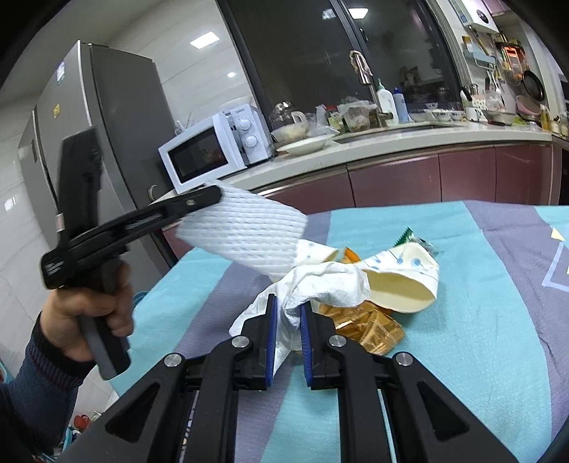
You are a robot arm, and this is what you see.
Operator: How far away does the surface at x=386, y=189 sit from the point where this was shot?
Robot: 24.8 in
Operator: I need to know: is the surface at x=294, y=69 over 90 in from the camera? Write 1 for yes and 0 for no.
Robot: 0
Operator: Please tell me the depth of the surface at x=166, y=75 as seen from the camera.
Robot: 34.2 in
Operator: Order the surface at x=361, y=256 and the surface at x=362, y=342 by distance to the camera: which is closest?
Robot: the surface at x=362, y=342
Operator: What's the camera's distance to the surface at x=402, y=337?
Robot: 5.9 in
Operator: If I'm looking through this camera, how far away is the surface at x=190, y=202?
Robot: 5.7 in
